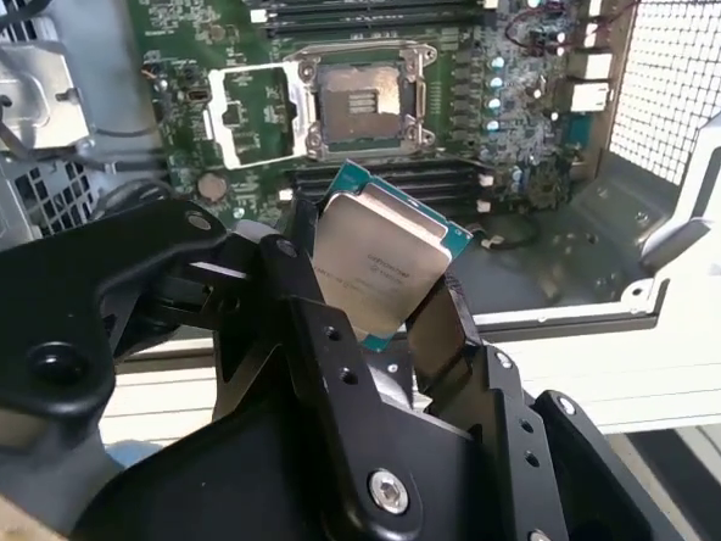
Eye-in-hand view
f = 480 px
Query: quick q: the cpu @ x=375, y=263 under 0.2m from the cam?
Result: yes
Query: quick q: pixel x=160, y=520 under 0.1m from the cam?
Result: yes
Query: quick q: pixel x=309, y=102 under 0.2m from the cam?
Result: no
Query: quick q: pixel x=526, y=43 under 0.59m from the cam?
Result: yes
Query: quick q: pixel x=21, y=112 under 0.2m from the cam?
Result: no
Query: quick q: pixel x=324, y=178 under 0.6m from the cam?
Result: yes
